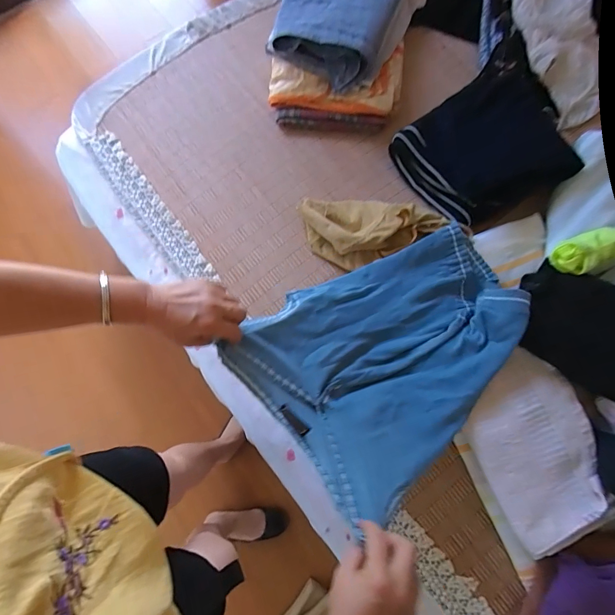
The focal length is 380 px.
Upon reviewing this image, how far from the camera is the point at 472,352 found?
23.49 inches

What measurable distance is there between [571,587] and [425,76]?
3.152ft

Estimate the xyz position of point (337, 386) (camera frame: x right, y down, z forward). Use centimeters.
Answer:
(4.4, 11.6, 55.9)

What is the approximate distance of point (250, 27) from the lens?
85.7 cm

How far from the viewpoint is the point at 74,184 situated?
0.822m

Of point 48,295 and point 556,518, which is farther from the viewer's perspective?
point 556,518

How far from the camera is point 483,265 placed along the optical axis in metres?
0.664

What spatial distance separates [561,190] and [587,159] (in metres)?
0.082

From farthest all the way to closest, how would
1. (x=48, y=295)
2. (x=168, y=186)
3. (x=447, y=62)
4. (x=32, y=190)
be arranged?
(x=32, y=190), (x=447, y=62), (x=168, y=186), (x=48, y=295)

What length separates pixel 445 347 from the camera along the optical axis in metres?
0.610

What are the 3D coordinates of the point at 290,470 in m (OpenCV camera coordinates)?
(-0.030, 0.293, 0.684)

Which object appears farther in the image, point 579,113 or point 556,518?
point 579,113

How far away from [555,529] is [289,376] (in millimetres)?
439

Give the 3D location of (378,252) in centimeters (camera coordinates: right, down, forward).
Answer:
(12.9, -9.9, 69.1)

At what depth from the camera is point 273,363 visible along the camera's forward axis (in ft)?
1.666

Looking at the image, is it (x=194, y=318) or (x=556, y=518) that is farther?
(x=556, y=518)

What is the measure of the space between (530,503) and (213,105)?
919 millimetres

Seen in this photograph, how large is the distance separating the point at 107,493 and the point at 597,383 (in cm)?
72.0

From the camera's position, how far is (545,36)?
0.801 meters

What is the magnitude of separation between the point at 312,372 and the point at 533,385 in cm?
34.6

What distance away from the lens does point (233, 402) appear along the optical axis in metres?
0.703

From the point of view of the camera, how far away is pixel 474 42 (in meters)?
0.871

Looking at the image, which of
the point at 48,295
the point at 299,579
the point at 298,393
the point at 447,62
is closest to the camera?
the point at 48,295
